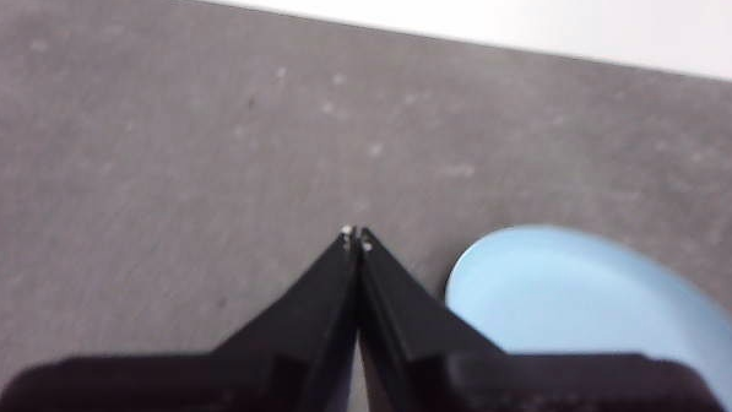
In the end effector frame, what up/down move lines me up with the plate located at <592, 297>, in cm? -> 17.4 down
find the forward offset of the plate located at <592, 297> from the fingertips along the gripper's pointing direction
I need it in cm. Just the number. -> 21.5
Is the plate located at <592, 297> on the left or right of the gripper as seen in the photo? -> right
